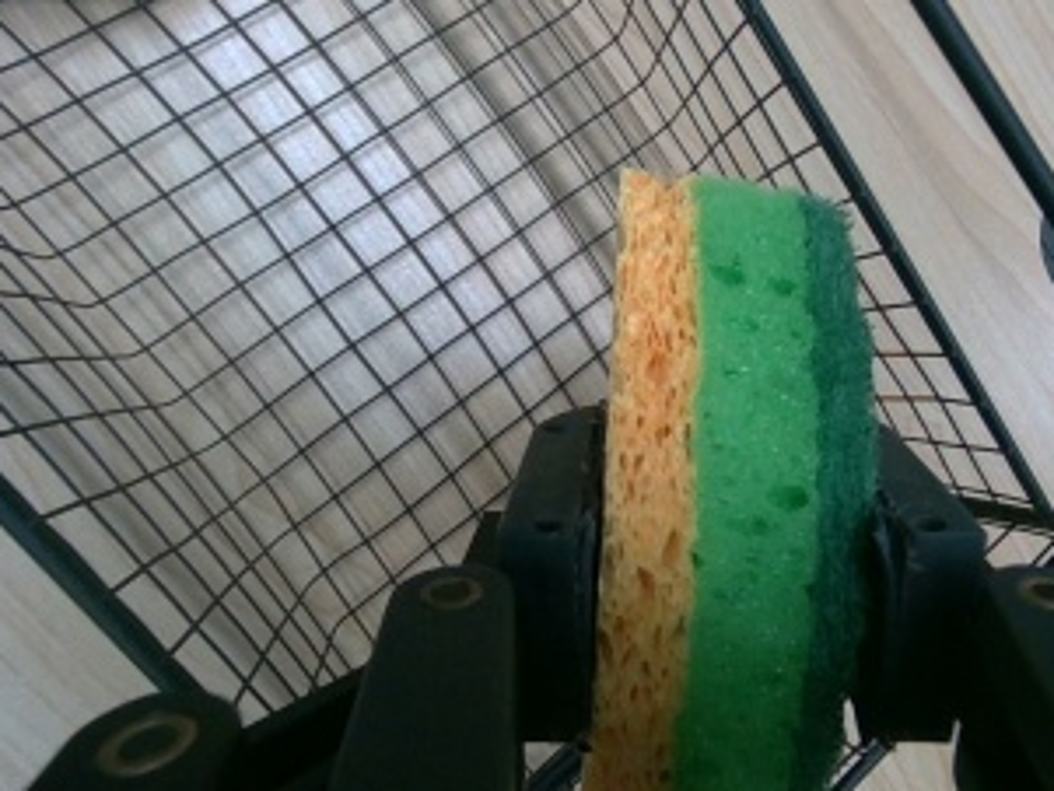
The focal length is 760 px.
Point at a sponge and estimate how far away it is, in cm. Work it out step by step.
Location: (740, 477)
Edge pixels: (605, 503), (864, 520)
Apparent size = sqrt((864 - 605)**2 + (520 - 503)**2) = 260 px
True size ~ 2.6 cm
Distance = focal length * true size / apparent size = 760 * 2.6 / 260 = 7.6 cm
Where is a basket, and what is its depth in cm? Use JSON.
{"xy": [260, 239], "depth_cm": 18.2}
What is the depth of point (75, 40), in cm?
17.1
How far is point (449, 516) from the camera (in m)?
0.195
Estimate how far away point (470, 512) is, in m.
0.197
